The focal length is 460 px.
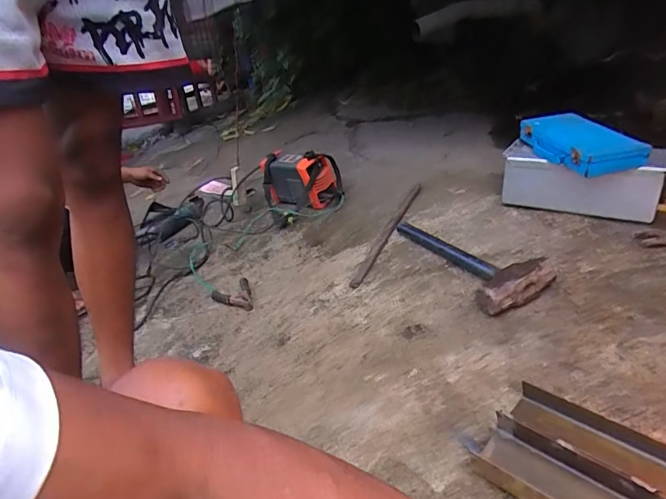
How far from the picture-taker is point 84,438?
20.4 centimetres

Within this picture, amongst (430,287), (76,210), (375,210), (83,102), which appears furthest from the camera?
(375,210)

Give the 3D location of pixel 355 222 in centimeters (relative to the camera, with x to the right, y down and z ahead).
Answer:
(6.4, -7.4, 127.3)

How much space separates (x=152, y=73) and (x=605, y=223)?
0.99 metres

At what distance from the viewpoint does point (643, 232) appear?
38.42 inches

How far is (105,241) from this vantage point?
72.9 centimetres

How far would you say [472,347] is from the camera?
795 millimetres

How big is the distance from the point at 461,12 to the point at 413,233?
0.72 meters

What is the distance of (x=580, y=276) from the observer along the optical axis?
0.89 m

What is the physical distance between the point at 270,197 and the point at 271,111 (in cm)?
138.9

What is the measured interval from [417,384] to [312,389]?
0.19 m

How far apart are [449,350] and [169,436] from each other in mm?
644

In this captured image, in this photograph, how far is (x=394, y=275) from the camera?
103.7 cm

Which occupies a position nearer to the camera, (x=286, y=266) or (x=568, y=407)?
(x=568, y=407)

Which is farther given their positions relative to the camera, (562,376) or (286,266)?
(286,266)

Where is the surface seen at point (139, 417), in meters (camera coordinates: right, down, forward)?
(-0.098, 0.085, 0.233)

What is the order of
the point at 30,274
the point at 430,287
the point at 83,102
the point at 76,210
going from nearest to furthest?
the point at 30,274
the point at 83,102
the point at 76,210
the point at 430,287

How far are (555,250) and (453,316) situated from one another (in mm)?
300

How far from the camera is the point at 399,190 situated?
4.437 feet

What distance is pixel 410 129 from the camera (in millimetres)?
1735

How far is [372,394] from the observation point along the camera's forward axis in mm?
772

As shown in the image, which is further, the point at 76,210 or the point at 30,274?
the point at 76,210

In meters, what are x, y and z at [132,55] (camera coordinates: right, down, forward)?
(-0.251, -0.243, 0.572)
